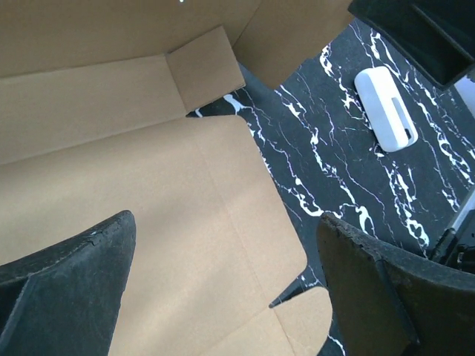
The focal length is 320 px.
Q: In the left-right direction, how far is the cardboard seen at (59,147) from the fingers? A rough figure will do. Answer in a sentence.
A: That's 5 inches to the left.
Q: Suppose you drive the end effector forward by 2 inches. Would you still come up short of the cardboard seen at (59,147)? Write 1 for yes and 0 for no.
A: 1
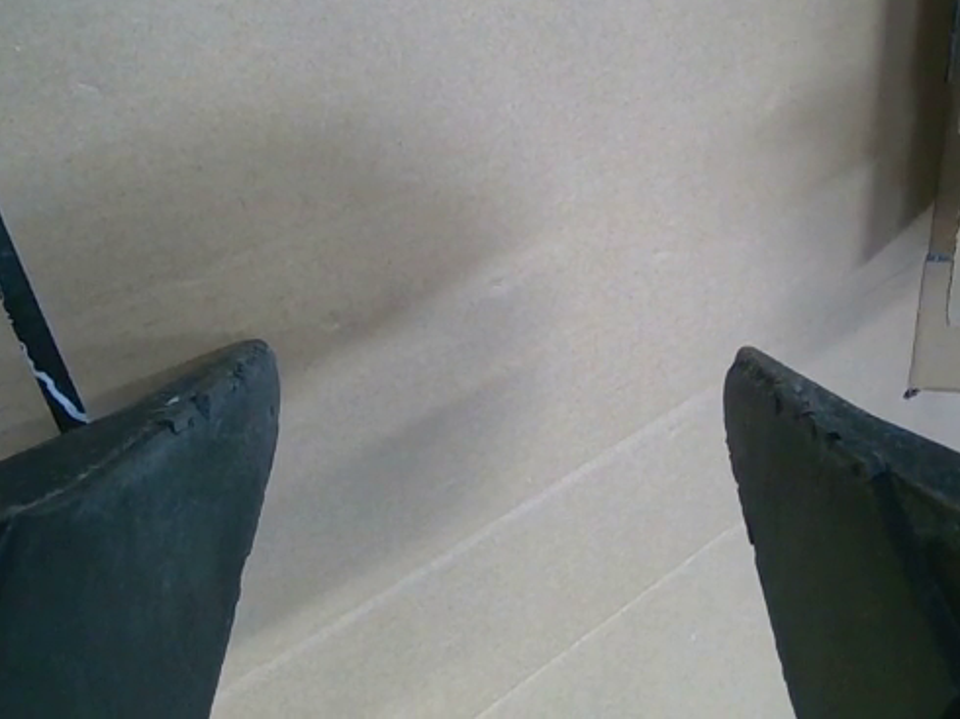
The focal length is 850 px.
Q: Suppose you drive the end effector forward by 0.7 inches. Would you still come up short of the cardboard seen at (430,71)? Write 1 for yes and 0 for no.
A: 1
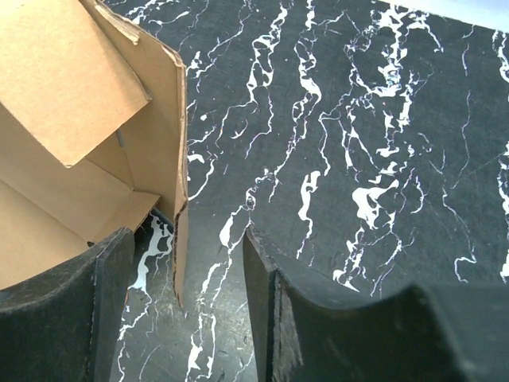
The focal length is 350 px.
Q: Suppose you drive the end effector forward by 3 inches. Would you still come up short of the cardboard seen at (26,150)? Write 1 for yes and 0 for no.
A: 1
